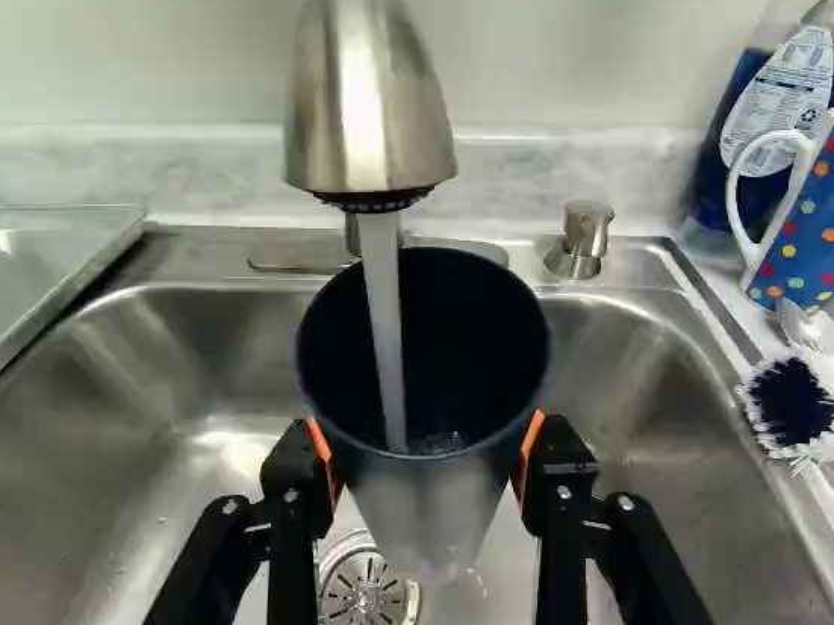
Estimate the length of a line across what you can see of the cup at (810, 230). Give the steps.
True size ≈ 13.3 cm
Edge pixels: (810, 139), (810, 310)
Size in the image = 310 − 139 = 171 px
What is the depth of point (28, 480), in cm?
28.6
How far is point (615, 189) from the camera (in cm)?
38.6
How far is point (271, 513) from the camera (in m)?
0.117
